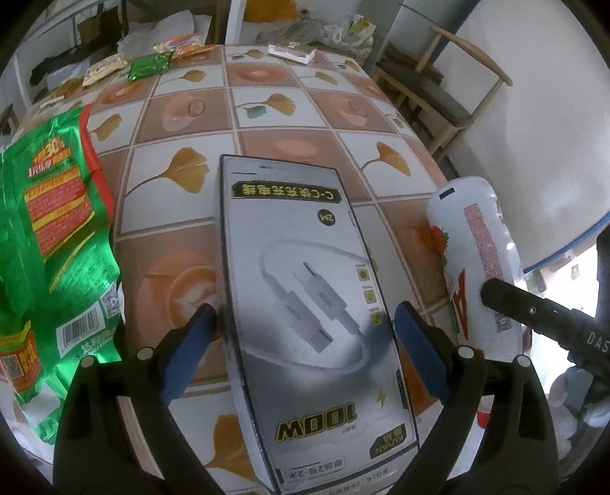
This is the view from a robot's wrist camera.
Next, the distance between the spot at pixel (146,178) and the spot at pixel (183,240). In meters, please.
0.068 meters

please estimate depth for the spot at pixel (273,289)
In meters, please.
0.100 meters

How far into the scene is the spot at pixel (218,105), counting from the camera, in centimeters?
20.6 centimeters

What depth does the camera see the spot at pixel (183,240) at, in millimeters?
133 millimeters

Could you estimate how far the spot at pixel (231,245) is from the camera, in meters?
0.103 meters

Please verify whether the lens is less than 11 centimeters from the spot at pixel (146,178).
no

